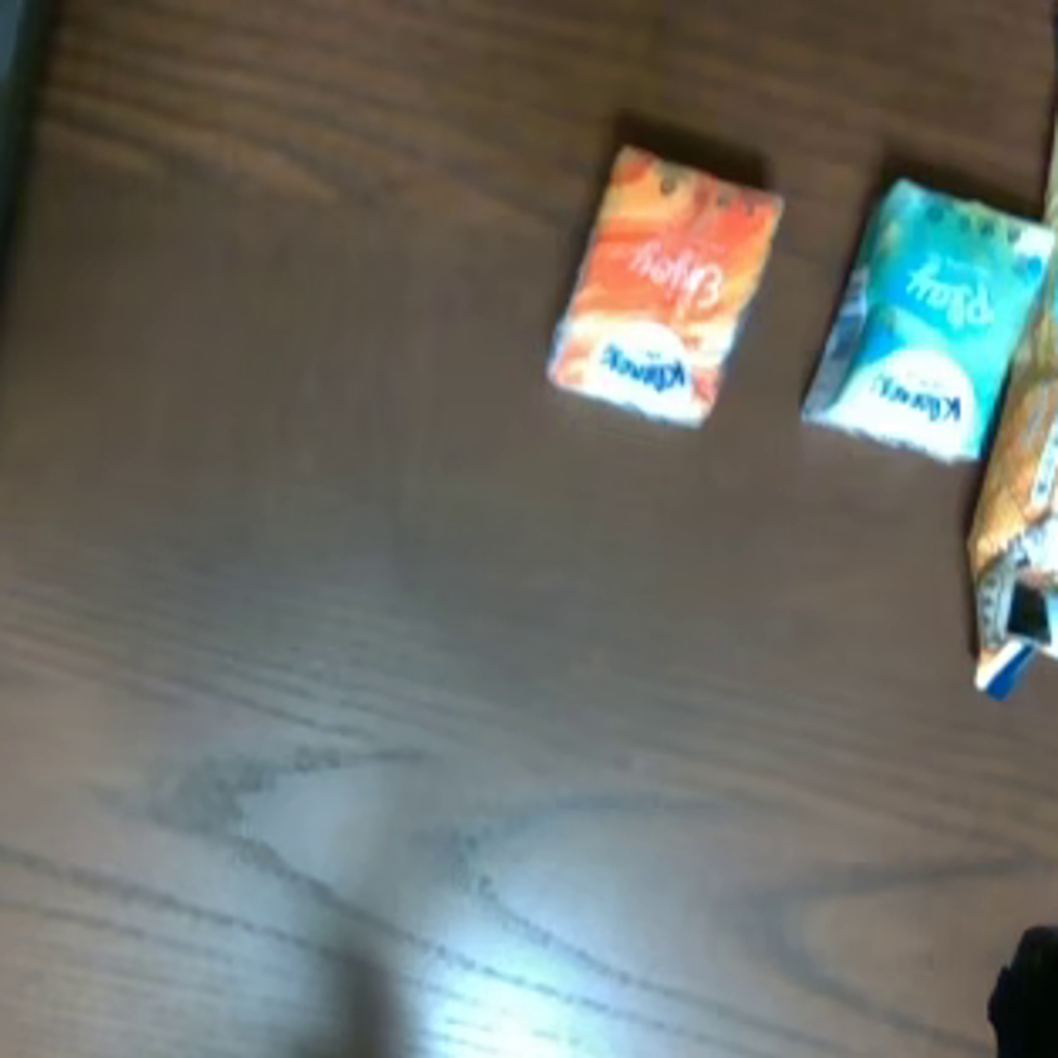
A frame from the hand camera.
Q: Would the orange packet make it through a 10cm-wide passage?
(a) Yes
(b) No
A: (a)
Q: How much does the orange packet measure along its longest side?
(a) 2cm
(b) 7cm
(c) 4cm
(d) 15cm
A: (b)
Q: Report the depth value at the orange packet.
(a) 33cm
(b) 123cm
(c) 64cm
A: (a)
